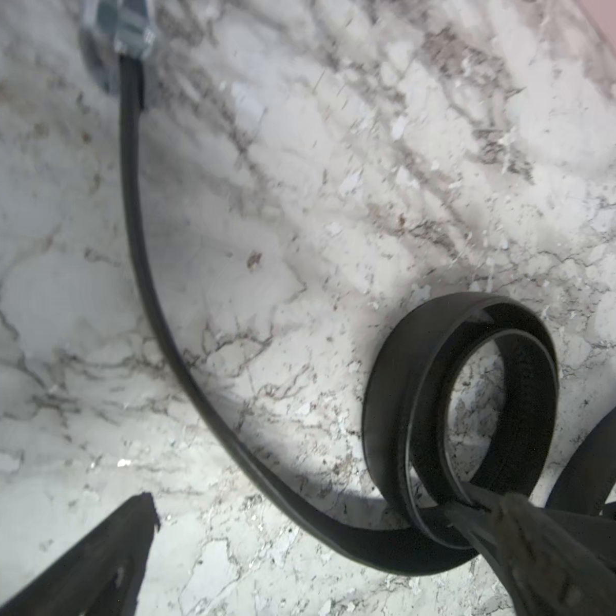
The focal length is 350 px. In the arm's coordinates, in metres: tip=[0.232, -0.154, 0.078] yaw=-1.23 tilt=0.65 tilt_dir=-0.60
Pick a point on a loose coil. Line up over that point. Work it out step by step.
Loose coil: at (386, 406)
Where the gripper would land: (239, 422)
Error right in the picture ≈ 0.067 m
Error up in the picture ≈ 0.001 m
Picture right, in the arm's axes = (cos(yaw), sin(yaw)) = (cos(-1.23), sin(-1.23)) = (0.334, -0.942)
Picture up, in the arm's axes = (-sin(yaw), cos(yaw)) = (0.942, 0.334)
Move = error right × picture right + error up × picture up = 0.067 × (0.334, -0.942) + 0.001 × (0.942, 0.334) = (0.023, -0.063) m
Target = tip + move = (0.232, -0.154) + (0.023, -0.063) = (0.255, -0.217) m
Distance to move = √(0.023² + (-0.063)²) = 0.067 m
Lined up before the move (within 0.02 m)? 0.067 ≥ 0.02, so no
